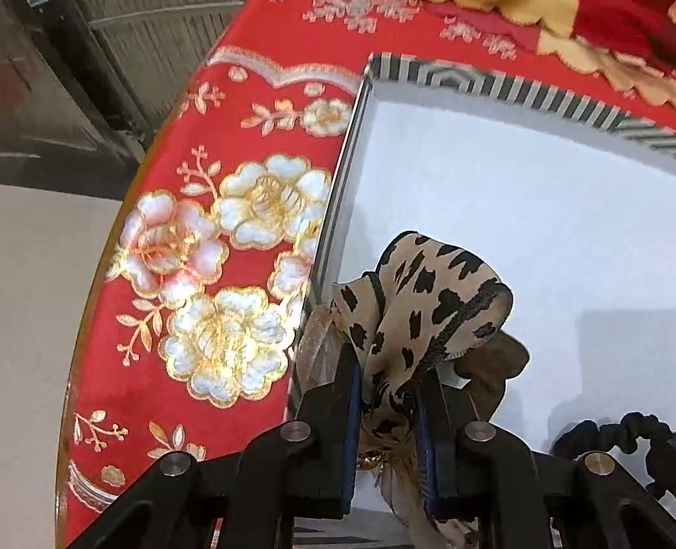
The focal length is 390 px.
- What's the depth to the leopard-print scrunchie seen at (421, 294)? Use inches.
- 3.7 inches
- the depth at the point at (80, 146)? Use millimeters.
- 1131 millimeters
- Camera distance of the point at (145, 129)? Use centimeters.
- 105.0 centimeters
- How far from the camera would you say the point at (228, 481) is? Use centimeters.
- 7.0 centimeters
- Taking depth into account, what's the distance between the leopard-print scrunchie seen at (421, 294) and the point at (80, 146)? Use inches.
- 58.2 inches
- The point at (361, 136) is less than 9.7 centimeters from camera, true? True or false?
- false
